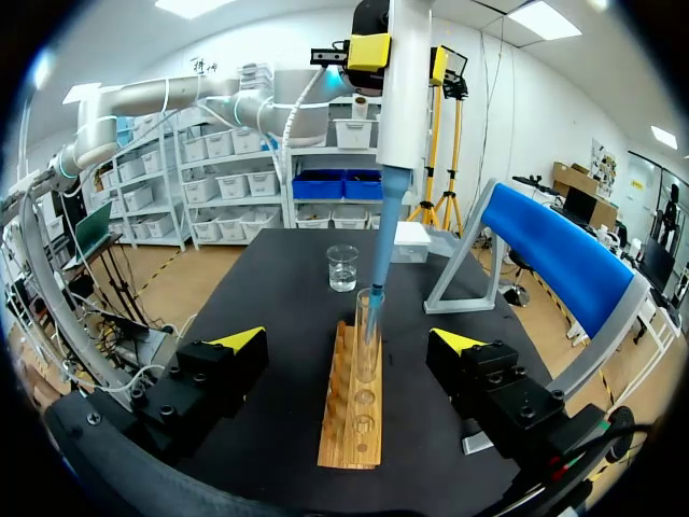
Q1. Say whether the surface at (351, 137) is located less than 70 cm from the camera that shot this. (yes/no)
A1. No

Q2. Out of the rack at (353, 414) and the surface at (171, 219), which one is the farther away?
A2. That's the surface at (171, 219).

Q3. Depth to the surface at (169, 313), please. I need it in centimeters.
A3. It's about 131 cm away.

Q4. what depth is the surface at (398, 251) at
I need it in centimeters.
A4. 57 cm.

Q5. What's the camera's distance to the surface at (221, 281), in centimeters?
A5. Depth: 50 cm.

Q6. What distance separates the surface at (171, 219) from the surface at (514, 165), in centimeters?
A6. It comes to 441 cm.

